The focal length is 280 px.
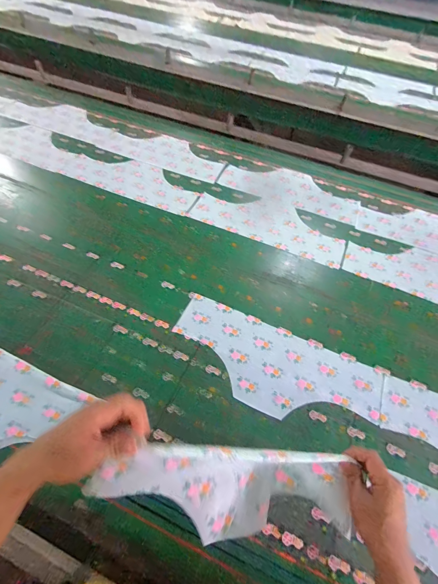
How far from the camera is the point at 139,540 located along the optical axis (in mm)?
461

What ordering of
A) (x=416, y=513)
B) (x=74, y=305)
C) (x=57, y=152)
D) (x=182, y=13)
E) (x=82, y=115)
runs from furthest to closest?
(x=182, y=13), (x=82, y=115), (x=57, y=152), (x=74, y=305), (x=416, y=513)

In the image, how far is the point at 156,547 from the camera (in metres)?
0.462

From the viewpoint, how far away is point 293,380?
1.918 feet

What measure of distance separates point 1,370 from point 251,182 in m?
0.848

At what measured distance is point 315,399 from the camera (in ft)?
1.852

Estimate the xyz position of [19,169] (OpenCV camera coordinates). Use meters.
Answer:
(-0.675, -0.417, 0.939)

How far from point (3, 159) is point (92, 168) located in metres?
0.311

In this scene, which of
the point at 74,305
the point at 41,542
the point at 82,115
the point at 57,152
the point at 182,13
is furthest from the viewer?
the point at 182,13

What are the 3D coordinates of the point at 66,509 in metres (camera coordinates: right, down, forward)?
(-0.243, 0.346, 0.441)

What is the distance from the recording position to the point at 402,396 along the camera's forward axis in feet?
1.891

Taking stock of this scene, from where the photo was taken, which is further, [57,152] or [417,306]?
[57,152]

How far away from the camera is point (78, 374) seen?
0.570 m

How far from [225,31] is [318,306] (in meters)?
2.079

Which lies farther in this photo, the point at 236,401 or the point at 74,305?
the point at 74,305

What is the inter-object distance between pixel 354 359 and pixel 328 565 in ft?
1.180

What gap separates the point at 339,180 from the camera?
1.008m

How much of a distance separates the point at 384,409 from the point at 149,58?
6.069 feet

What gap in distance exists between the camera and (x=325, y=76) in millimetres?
1505

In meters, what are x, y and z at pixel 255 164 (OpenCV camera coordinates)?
(0.132, -0.460, 0.995)

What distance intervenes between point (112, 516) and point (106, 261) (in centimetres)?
53.9

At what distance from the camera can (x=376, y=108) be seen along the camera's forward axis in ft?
4.212
